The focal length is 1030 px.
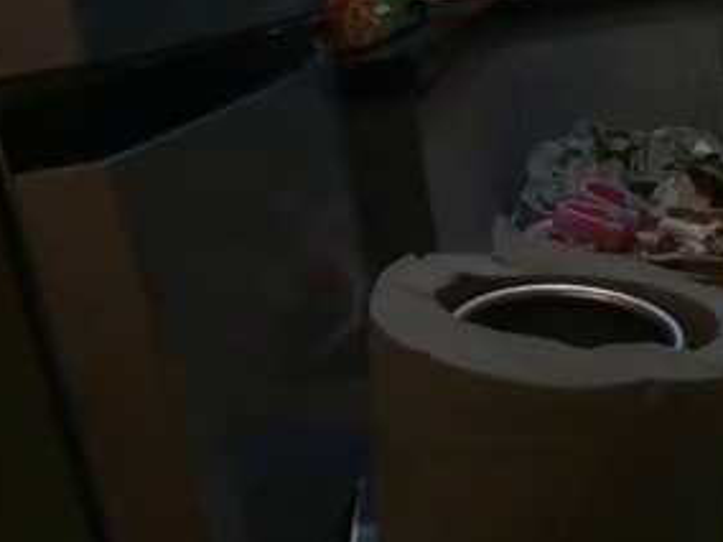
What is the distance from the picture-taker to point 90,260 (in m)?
0.545

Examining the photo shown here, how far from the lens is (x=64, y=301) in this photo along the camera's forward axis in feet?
1.816

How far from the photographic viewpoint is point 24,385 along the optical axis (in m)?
0.574

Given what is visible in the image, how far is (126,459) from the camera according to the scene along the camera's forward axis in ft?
1.881

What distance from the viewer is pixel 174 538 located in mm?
586

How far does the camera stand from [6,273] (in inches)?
22.04

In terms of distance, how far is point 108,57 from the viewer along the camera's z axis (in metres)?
0.524

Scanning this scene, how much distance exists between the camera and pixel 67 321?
1.827ft

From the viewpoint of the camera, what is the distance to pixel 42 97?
21.14 inches
